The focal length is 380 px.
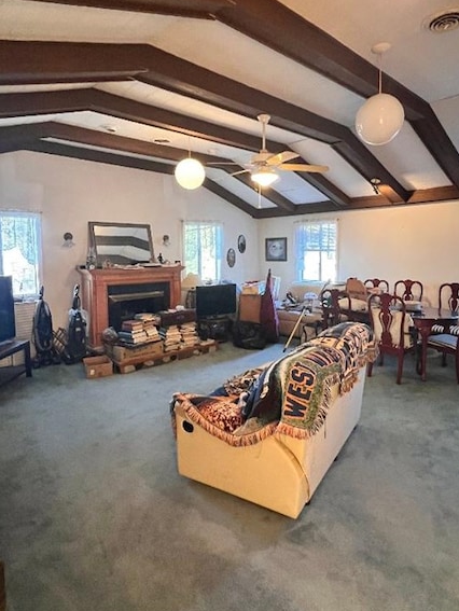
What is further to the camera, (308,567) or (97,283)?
(97,283)

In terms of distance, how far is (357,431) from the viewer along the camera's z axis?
3247 millimetres

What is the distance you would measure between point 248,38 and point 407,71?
1.47m

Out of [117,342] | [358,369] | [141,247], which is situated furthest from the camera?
[141,247]

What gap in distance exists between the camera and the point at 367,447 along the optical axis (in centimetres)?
299

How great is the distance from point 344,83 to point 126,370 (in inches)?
161

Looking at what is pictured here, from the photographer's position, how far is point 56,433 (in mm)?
3352

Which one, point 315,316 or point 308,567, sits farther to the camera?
point 315,316

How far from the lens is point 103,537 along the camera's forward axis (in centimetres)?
215

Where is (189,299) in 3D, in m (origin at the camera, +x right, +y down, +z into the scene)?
(-0.69, -0.14, 6.52)

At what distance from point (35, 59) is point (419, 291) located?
5.70 meters

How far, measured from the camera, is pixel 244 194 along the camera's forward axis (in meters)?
7.35

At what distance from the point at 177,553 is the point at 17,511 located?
106cm

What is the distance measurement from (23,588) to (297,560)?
130 cm

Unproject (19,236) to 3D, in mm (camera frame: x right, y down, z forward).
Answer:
(-2833, -955, 5136)

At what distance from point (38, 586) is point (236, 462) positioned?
1.10 meters

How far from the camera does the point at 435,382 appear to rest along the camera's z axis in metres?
4.32

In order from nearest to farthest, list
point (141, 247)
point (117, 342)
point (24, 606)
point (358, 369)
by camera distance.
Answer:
point (24, 606)
point (358, 369)
point (117, 342)
point (141, 247)

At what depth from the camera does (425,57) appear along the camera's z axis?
9.22ft

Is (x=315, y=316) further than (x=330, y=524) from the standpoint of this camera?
Yes

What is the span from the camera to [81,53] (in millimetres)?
2508

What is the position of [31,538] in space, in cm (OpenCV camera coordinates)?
(-107, 125, 216)

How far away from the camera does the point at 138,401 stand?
13.2ft
